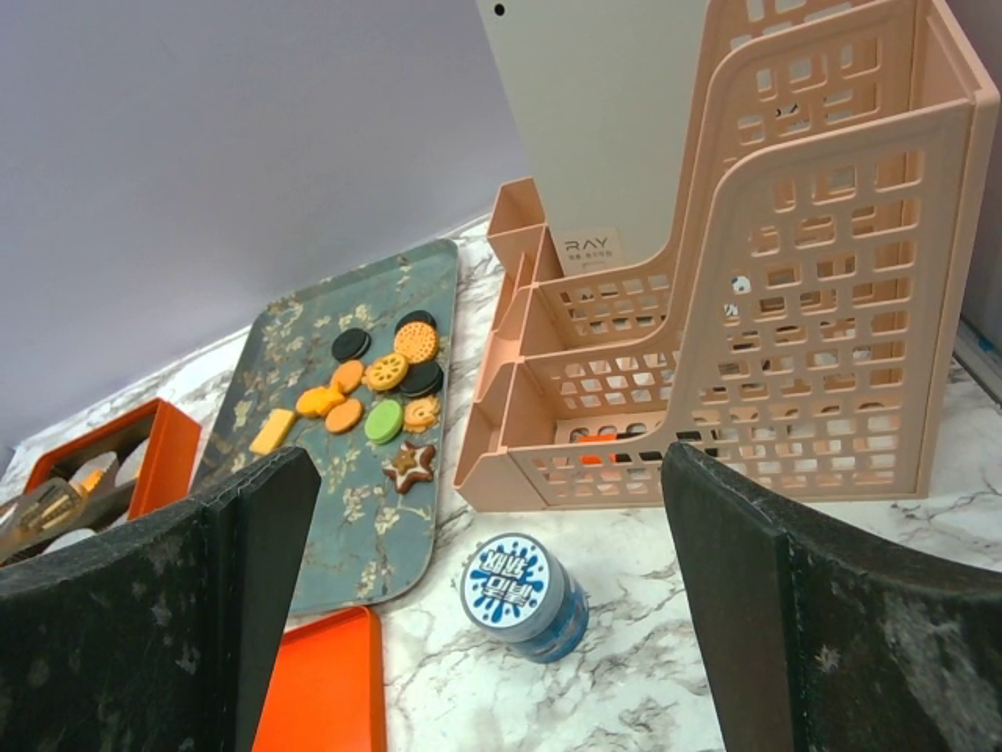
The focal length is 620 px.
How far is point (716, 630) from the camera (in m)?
0.11
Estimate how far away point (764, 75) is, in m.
0.27
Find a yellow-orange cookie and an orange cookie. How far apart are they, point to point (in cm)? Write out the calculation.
Yellow-orange cookie: at (415, 340), depth ~ 63.9 cm
Orange cookie: at (387, 372), depth ~ 61.9 cm
Gap across the image ~ 4.1 cm
Depth gap = 63.9 - 61.9 = 2.0 cm
Straight-line distance = sqrt(gap across the image**2 + depth gap**2) = sqrt(4.1**2 + 2.0**2) = 4.6 cm
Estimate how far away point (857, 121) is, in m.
0.28
